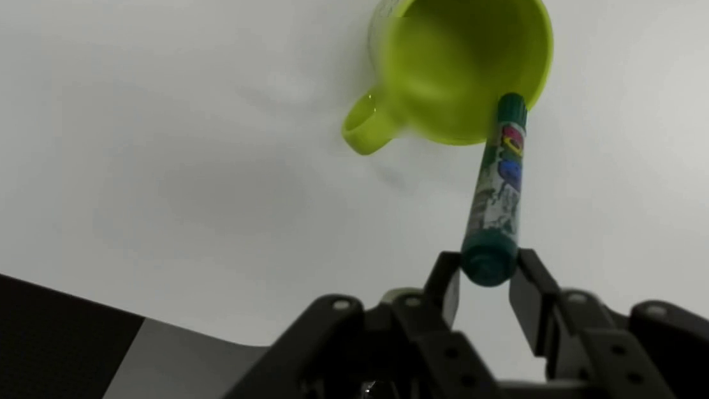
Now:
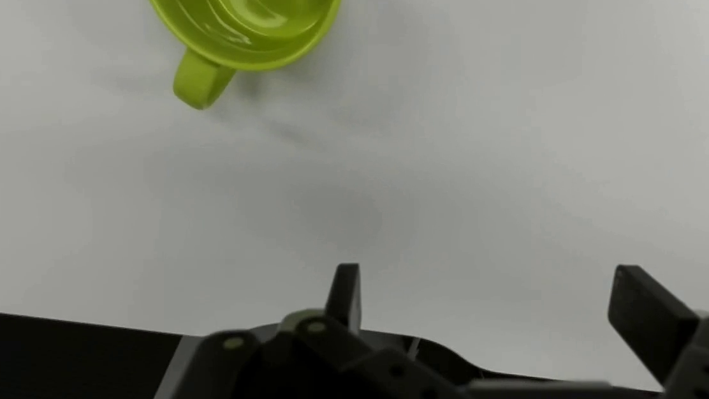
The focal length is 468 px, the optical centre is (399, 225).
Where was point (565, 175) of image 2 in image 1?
[602, 263]
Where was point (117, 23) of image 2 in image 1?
[279, 50]
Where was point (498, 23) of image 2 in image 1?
[592, 131]
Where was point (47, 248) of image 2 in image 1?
[120, 233]
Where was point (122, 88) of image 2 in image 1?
[259, 105]
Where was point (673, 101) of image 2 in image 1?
[698, 222]
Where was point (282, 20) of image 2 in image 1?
[432, 89]
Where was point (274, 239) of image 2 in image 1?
[342, 267]
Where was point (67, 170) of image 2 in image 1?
[174, 166]
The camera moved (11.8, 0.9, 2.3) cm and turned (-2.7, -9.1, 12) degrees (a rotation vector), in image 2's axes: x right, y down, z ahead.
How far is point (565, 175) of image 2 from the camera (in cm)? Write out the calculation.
Match in image 1: (602, 263)
Lens distortion: small
Corrected for the turn = (602, 263) rotated by (2.7, 9.1, -12) degrees = (699, 188)
Parallax in x = 699 − 565 = 134 px
Pixels from centre = 699 − 399 = 300 px
Depth = (focal length × move right − pixels from centre × move ahead) ÷ parallax = (468 × 11.8 − 300 × 2.3) ÷ 134 = (5522.4 − 690) ÷ 134 = 4832.4 ÷ 134 = 36.1 cm
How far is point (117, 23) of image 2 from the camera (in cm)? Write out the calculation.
Match in image 1: (279, 50)
Lens distortion: small
Corrected for the turn = (279, 50) rotated by (2.7, 9.1, -12) degrees = (319, 52)
Parallax in x = 319 − 117 = 202 px
Pixels from centre = 319 − 399 = -80 px
Depth = (focal length × move right − pixels from centre × move ahead) ÷ parallax = (468 × 11.8 − (-80) × 2.3) ÷ 202 = (5522.4 − (-184)) ÷ 202 = 5706.4 ÷ 202 = 28.2 cm
